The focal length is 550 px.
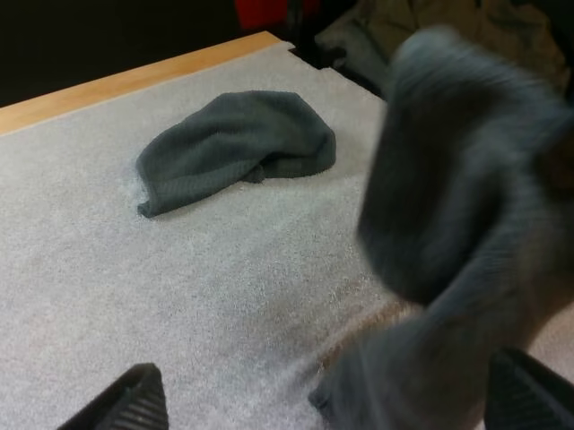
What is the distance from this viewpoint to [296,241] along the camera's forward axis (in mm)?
510

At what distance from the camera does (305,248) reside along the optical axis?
507mm

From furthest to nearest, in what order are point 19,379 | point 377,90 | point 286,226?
point 377,90
point 286,226
point 19,379

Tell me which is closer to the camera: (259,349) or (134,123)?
(259,349)

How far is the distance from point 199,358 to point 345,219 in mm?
212

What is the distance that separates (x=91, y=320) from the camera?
16.15 inches

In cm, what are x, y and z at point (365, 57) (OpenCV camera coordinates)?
(9.8, -24.9, 81.8)

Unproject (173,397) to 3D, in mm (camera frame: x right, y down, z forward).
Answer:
(-87, 119, 377)

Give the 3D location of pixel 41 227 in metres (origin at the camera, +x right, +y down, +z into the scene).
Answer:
(-0.218, 0.003, 0.466)

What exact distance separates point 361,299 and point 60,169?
0.31m

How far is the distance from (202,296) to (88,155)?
0.677 ft

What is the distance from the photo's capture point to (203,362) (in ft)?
1.31

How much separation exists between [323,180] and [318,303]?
0.540 ft

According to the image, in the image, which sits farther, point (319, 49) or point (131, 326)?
point (319, 49)

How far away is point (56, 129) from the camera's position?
1.841 feet

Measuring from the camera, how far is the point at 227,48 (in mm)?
750

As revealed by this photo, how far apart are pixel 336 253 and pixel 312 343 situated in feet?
0.35

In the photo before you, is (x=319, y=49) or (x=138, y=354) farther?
(x=319, y=49)

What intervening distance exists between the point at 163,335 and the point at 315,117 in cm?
30.0

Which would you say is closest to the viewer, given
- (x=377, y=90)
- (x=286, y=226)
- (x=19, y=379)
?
(x=19, y=379)

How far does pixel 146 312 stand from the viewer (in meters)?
0.42

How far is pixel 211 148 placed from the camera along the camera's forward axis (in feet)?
1.82

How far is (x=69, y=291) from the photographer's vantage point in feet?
1.40
